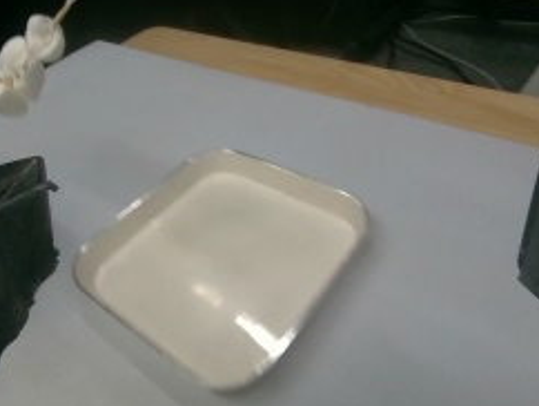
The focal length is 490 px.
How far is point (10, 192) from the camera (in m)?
0.073
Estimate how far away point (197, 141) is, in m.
0.424
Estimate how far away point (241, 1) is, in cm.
161.6
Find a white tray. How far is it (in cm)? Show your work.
Position in the image: (214, 264)
Edges: (152, 342), (281, 169)
Size in pixels = √((281 − 152)² + (342 − 169)²) = 216 px
Real size ≈ 14.5 cm
Distance from the camera = focal length × real size ÷ size in pixels = 490 × 14.5 ÷ 216 = 32.9 cm
